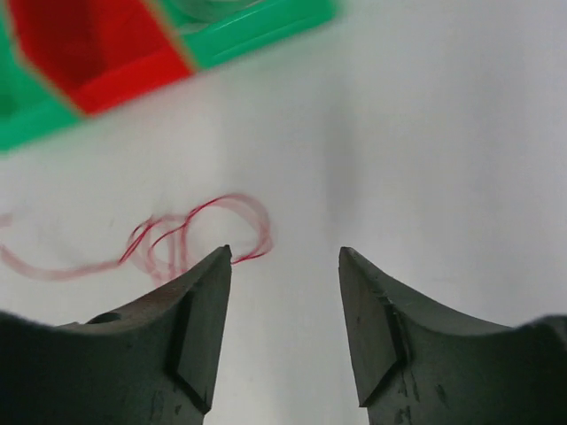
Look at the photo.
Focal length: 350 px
In this picture, how far from the camera is pixel (186, 374)? Use mm. -> ~84 mm
In this picture, how far from the camera is pixel (435, 181)? Use mm. -> ~271 mm
In this picture, how far from the camera is pixel (368, 16)? Use mm. -> ~274 mm
In this picture, how far from the camera is pixel (534, 223)? Use mm. -> ~254 mm
In this picture, how far from the camera is pixel (234, 273)? Use mm. -> ~329 mm
In this picture, how far from the camera is pixel (105, 25)? Use mm. -> ~339 mm
Range to pixel (351, 242)? Use mm. -> ~294 mm
Pixel (351, 242) is how far from pixel (105, 25)? Use mm. -> ~315 mm
